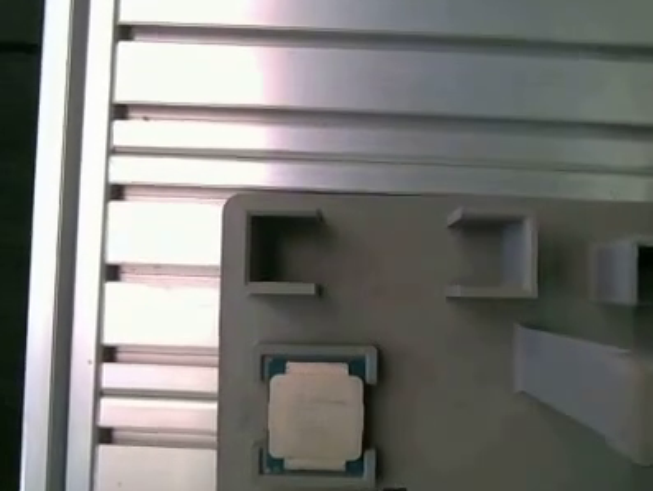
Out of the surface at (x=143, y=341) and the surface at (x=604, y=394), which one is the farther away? I think the surface at (x=143, y=341).
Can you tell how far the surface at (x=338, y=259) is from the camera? I'd say 0.313 m.
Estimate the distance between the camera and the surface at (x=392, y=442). Approximately 0.307 m.
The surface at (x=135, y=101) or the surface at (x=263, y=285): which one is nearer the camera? The surface at (x=263, y=285) is closer to the camera.
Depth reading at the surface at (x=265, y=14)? 0.327 m.
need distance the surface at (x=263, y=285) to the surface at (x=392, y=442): Estimated: 0.101 m.
